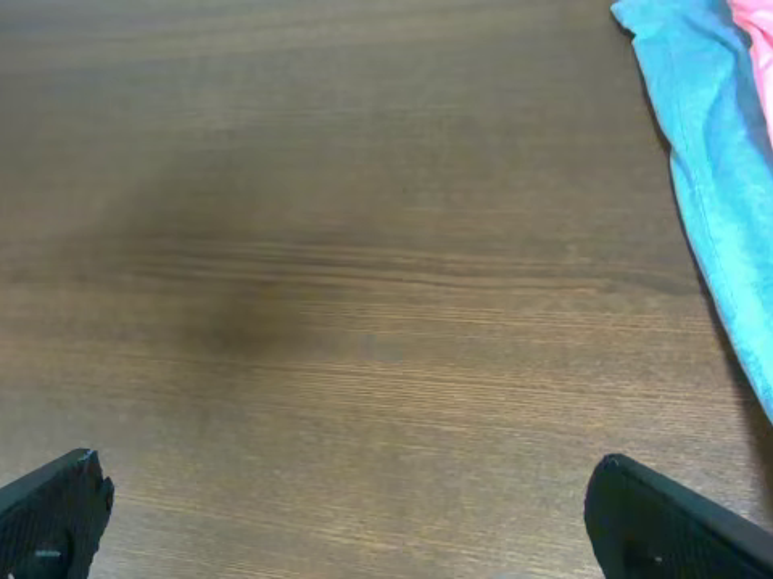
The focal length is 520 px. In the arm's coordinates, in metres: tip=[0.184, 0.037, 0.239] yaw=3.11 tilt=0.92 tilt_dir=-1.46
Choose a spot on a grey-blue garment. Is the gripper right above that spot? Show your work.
Grey-blue garment: at (730, 242)
Going straight down, the gripper lands at: (419, 535)
Gap right in the picture ≈ 0.221 m
Gap up in the picture ≈ 0.181 m
Picture right, in the arm's axes = (cos(yaw), sin(yaw)) = (cos(3.11), sin(3.11)) = (-1.000, 0.032)
Picture up, in the arm's axes = (-sin(yaw), cos(yaw)) = (-0.032, -1.000)
Move = gap right × picture right + gap up × picture up = 0.221 × (-1.000, 0.032) + 0.181 × (-0.032, -1.000) = (-0.227, -0.174) m
New position = tip + move = (0.184, 0.037) + (-0.227, -0.174) = (-0.043, -0.137) m
Distance to move = √((-0.227)² + (-0.174)²) = 0.286 m
Lined up (within 0.02 m)? 0.286 ≥ 0.02, so no
